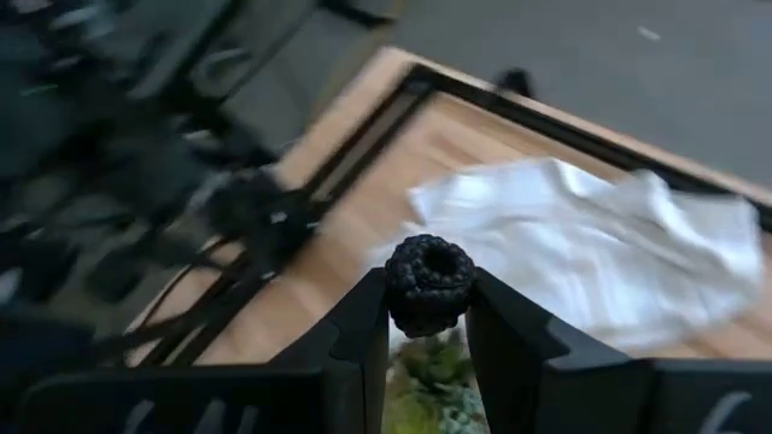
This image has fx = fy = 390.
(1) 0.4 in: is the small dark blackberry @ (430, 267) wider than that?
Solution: Yes.
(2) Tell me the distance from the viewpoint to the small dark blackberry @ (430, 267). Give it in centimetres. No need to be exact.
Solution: 10 cm from the camera.
